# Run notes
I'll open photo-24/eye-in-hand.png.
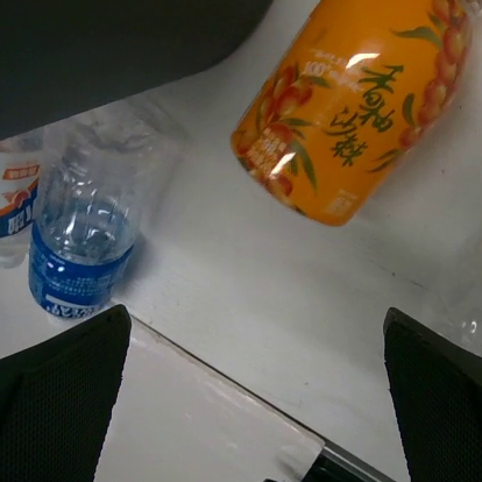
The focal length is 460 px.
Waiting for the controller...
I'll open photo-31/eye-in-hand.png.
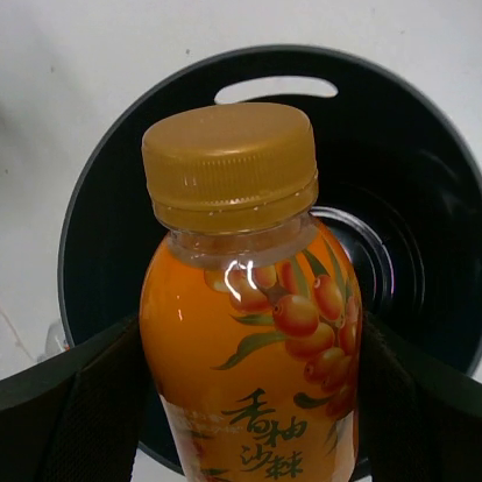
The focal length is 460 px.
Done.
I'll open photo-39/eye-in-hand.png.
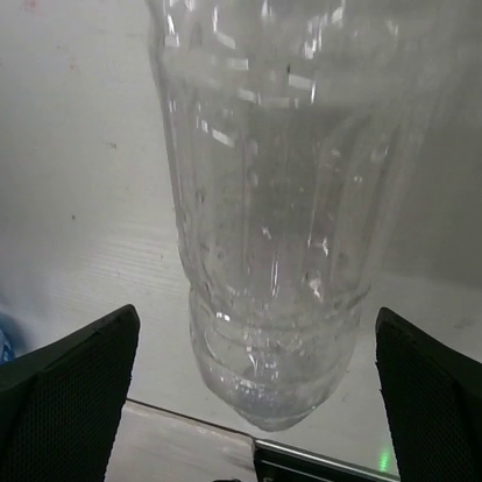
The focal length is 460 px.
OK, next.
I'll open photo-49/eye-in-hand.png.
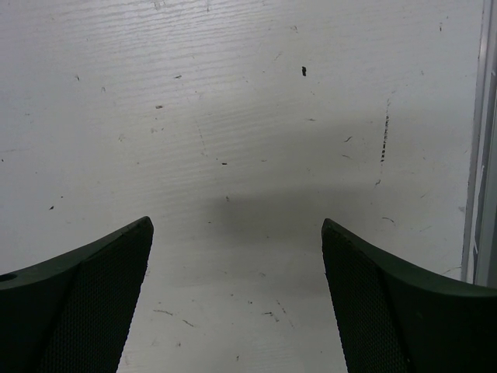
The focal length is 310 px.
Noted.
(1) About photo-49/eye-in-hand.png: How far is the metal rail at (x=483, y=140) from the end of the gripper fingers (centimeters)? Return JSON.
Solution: {"result_cm": 16.7}
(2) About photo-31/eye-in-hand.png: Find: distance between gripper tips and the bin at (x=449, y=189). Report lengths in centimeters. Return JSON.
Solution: {"result_cm": 11.8}
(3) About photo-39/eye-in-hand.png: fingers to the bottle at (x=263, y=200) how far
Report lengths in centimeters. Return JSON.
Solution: {"result_cm": 4.6}
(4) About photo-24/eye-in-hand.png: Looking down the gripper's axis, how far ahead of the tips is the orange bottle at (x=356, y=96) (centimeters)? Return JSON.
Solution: {"result_cm": 5.8}
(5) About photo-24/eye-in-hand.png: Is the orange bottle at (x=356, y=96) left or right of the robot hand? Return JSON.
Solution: {"result": "right"}
